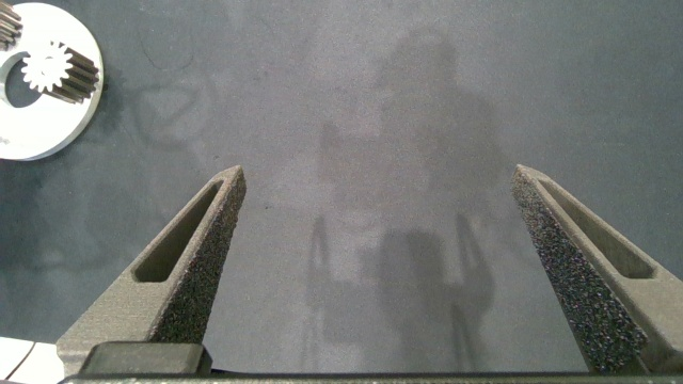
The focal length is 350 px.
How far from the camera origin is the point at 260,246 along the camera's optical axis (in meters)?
0.263

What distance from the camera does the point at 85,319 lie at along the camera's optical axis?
0.070m

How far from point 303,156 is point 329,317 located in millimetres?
121

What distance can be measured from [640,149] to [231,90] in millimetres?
304

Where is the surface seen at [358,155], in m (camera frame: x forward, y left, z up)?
(0.261, -0.009, 0.028)

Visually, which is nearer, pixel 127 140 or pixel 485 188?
pixel 485 188

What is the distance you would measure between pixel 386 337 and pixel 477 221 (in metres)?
0.104

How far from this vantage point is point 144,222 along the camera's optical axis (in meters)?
0.276

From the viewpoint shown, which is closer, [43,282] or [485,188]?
[485,188]

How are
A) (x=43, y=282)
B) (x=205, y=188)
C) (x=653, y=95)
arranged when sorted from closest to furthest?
1. (x=205, y=188)
2. (x=653, y=95)
3. (x=43, y=282)

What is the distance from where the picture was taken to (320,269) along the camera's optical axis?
25.5 cm

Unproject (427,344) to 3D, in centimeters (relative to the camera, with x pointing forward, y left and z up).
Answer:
(24.0, -5.6, -10.5)

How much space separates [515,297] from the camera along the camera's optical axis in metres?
0.237

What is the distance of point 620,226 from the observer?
0.233 metres

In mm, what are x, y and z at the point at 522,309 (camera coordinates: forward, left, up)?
(235, -120, -80)

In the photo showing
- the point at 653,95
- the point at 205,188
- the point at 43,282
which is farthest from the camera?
the point at 43,282

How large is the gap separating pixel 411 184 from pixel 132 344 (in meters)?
0.212

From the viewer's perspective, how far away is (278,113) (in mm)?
272

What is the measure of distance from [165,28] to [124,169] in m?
0.125

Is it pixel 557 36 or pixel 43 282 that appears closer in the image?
pixel 557 36

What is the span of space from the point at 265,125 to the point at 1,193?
0.784ft

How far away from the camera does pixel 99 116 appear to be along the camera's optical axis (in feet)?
0.959

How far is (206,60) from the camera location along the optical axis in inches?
11.23
